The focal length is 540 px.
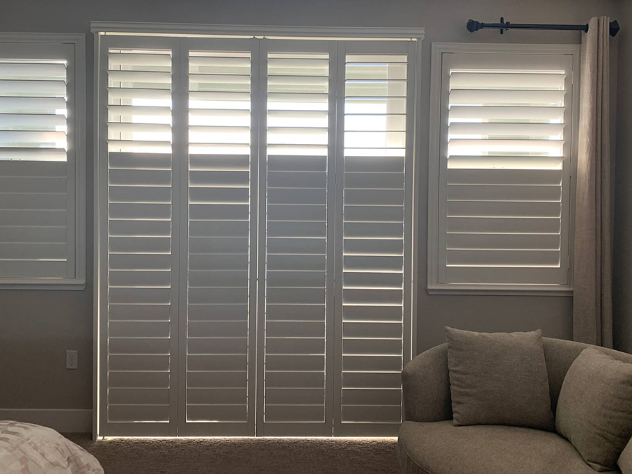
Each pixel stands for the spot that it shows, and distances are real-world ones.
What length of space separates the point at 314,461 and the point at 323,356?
0.53m

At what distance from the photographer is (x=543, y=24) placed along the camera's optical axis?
117 inches

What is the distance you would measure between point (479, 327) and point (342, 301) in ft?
2.63

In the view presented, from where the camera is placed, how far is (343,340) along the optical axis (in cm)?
297

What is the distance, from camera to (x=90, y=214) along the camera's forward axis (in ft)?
9.64

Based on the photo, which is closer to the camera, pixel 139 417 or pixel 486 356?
pixel 486 356

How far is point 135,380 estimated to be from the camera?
2.92 meters

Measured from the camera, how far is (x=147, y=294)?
2.89m

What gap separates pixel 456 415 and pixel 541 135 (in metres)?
1.64

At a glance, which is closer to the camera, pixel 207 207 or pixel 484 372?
pixel 484 372

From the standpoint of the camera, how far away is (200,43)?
2858 mm

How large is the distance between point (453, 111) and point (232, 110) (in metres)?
1.19

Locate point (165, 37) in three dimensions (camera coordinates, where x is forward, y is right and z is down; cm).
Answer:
(286, -80, -106)

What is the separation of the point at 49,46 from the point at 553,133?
2.78 m

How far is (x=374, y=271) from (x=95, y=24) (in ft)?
6.45

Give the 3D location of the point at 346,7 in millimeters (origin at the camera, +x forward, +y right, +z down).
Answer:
(2962, 163, -1248)

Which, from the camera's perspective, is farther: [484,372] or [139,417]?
[139,417]

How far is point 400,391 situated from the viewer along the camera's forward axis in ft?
9.86

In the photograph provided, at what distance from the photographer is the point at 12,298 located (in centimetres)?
295

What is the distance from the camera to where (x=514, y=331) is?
123 inches

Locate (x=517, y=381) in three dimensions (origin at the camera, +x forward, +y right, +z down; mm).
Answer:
(2257, 821, 588)
